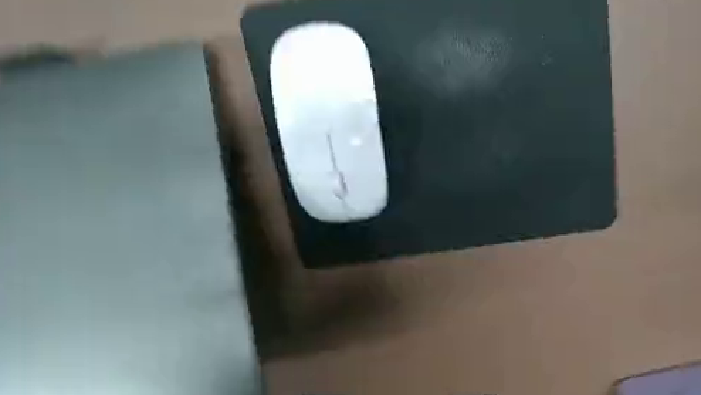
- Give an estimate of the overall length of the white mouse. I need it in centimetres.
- 11.2 cm
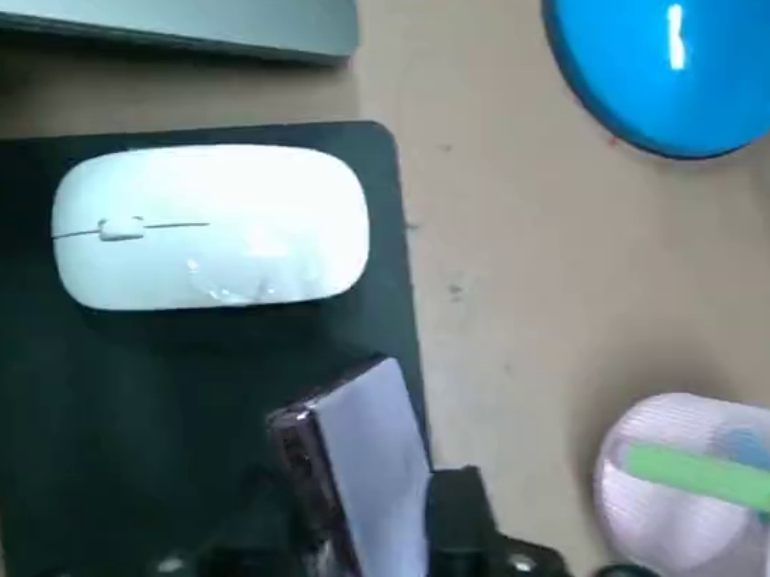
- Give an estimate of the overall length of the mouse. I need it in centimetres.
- 11.1 cm
